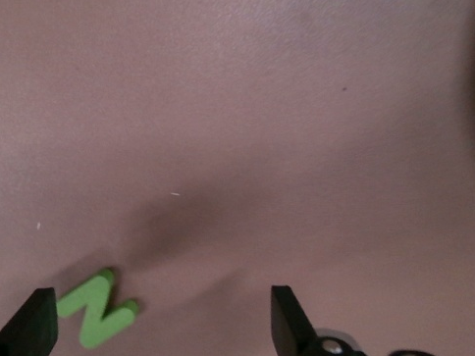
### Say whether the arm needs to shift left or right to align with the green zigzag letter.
left

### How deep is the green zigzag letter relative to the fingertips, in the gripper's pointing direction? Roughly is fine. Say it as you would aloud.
nineteen millimetres

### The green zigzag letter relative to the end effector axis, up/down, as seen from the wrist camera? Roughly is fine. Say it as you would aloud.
down: twenty-six millimetres

